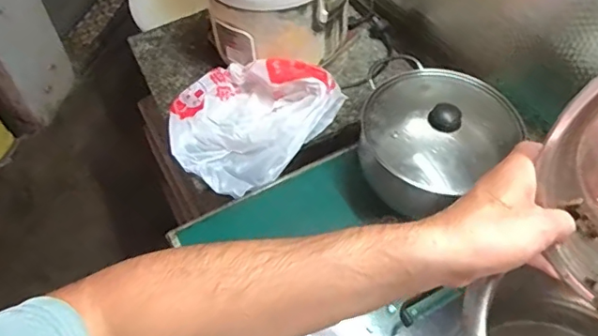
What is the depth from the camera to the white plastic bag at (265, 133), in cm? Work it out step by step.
Opposite edges: (322, 68), (208, 186)
Actual size across the view ≈ 29.0 cm
Size in pixels = √((322 - 208)² + (186 - 68)²) = 164 px
Focal length ≈ 530 px
Depth = focal length × actual size / size in pixels = 530 × 29.0 / 164 = 93.7 cm
